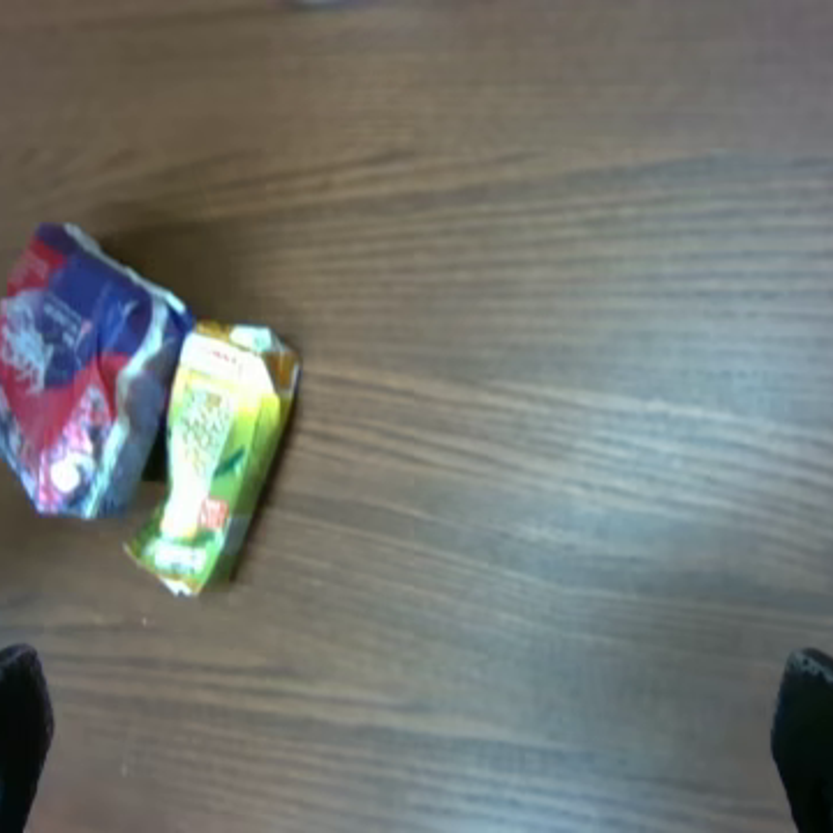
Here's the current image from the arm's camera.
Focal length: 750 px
Query: For the packet at pixel (x=237, y=362), what's the left/right correction for the gripper?
Result: 8.9 centimeters left
Query: What is the remaining forward travel for the fingers to reach the packet at pixel (x=237, y=362)?
Result: 28.9 centimeters
